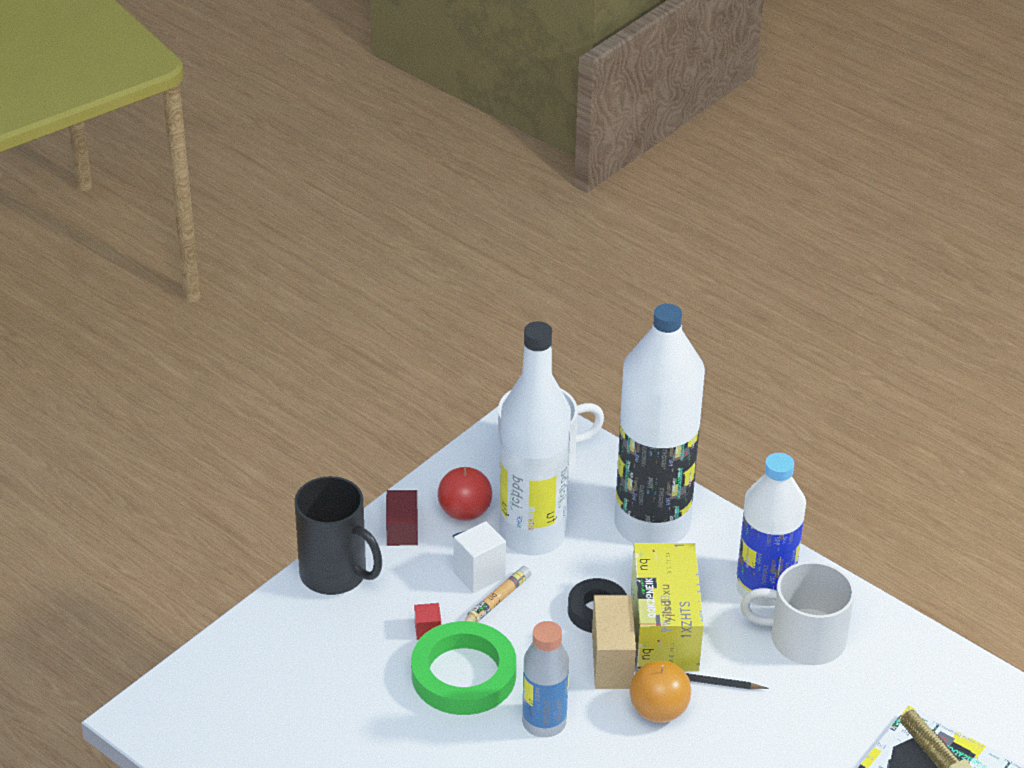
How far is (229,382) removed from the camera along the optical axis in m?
3.778

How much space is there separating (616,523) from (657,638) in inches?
8.93

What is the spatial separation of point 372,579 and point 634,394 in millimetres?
354

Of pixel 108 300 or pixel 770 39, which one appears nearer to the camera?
pixel 108 300

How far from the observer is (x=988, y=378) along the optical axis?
149.97 inches

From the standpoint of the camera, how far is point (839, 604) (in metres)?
2.556

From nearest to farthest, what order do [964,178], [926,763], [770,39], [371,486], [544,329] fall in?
1. [926,763]
2. [544,329]
3. [371,486]
4. [964,178]
5. [770,39]

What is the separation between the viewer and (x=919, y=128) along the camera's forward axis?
4.335 meters

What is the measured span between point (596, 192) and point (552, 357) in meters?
0.460

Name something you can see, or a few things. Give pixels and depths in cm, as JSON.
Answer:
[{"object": "mug", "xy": [807, 612], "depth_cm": 258.2}]

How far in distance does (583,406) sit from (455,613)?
1.017ft

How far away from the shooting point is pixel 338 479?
2.579 meters

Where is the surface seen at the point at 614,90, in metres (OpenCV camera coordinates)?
(0.179, -0.512, 4.080)

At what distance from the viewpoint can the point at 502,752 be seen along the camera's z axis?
7.983 ft

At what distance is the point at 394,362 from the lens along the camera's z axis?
382.0cm

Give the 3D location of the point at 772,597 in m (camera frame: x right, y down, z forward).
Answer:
(0.280, 0.230, 2.519)

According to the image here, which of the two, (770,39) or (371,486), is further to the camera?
(770,39)

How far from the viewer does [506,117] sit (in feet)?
14.165
